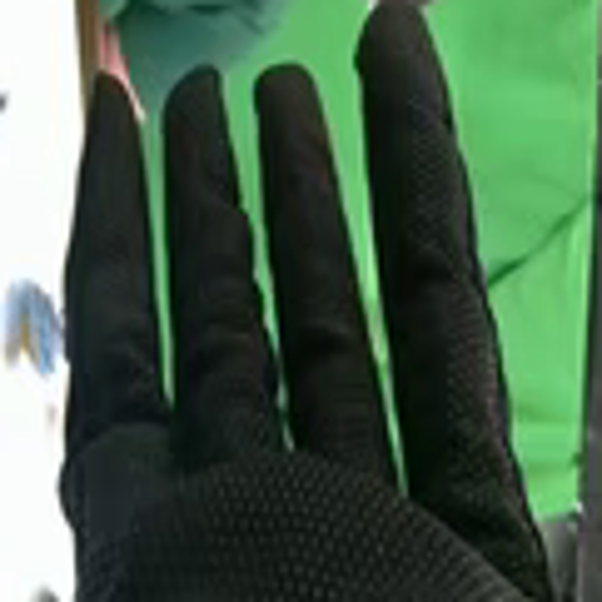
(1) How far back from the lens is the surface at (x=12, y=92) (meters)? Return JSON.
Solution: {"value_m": 0.316}
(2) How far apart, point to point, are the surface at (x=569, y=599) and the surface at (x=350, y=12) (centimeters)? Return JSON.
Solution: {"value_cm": 297.8}
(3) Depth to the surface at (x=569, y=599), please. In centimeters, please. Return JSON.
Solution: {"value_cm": 350.9}
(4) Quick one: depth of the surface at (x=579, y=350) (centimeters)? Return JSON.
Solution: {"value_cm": 154.0}
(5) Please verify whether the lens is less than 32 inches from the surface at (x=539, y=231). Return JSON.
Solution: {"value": false}
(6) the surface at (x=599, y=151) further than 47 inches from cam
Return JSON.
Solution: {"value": true}
